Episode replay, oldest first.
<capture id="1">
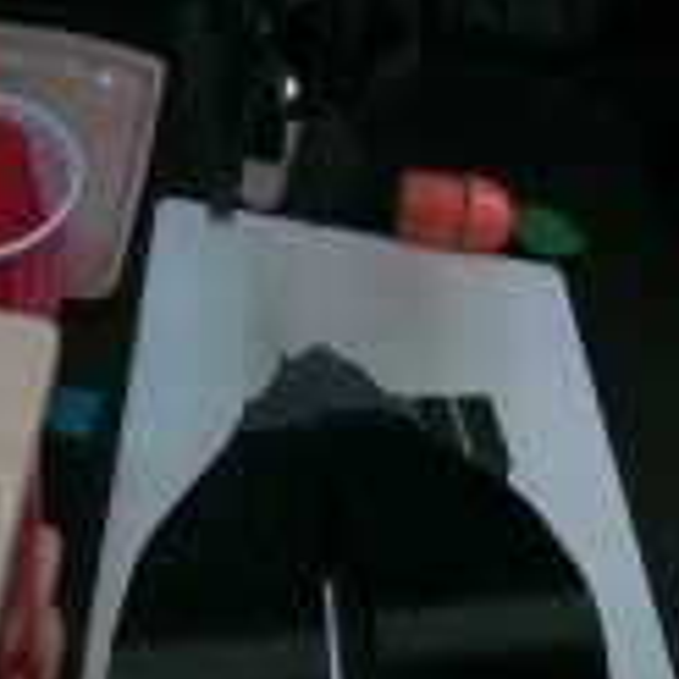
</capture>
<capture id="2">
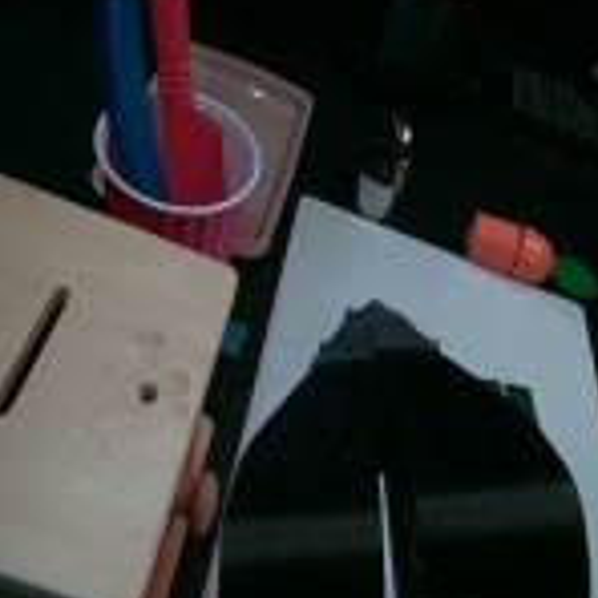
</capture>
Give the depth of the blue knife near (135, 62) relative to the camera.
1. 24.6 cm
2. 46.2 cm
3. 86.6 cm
2.
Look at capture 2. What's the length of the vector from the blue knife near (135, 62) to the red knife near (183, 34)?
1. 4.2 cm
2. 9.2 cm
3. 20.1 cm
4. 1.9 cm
1.
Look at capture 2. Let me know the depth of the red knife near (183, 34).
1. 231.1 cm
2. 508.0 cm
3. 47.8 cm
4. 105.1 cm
3.
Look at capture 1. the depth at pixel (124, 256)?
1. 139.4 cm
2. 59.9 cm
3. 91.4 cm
2.
